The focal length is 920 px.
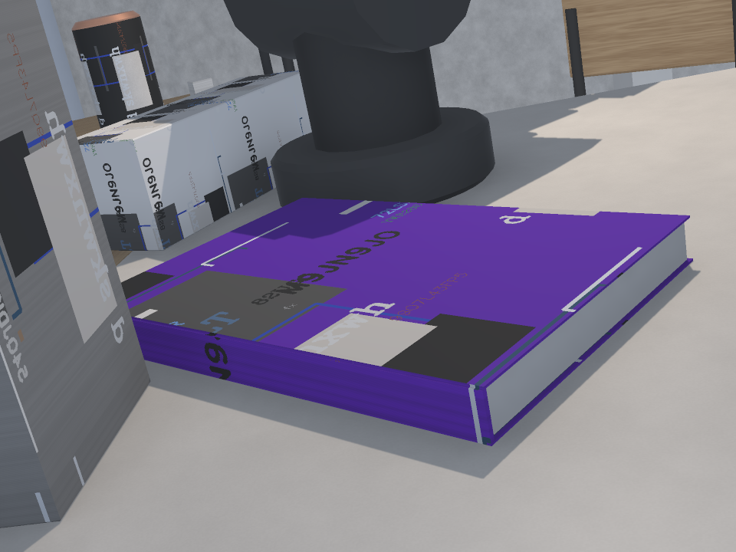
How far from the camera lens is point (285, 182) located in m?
0.57

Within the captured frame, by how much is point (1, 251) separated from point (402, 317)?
0.461ft

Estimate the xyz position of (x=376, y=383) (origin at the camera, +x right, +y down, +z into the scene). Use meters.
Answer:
(0.003, 0.036, 0.311)

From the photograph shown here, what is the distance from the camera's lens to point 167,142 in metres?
0.56

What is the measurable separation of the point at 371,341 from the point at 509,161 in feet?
1.01

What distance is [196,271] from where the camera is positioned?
44.4 cm

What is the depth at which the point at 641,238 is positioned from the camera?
0.37 metres

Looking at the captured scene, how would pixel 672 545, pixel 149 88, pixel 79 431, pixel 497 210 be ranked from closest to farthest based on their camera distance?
pixel 672 545 < pixel 79 431 < pixel 497 210 < pixel 149 88

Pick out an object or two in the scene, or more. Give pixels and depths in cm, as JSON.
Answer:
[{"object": "book", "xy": [407, 304], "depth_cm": 35.4}]

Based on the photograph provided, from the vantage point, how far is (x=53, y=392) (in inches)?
11.82

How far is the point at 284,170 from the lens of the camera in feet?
1.85

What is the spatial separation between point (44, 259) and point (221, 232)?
27.1 centimetres

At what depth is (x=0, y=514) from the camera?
0.29 m

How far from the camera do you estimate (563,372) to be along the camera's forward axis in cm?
32.0

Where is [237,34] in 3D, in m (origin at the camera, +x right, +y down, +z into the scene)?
(-0.559, -1.034, 3.951)

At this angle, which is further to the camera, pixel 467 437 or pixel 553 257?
pixel 553 257

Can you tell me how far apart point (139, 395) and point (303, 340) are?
77 millimetres

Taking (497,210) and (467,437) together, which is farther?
(497,210)
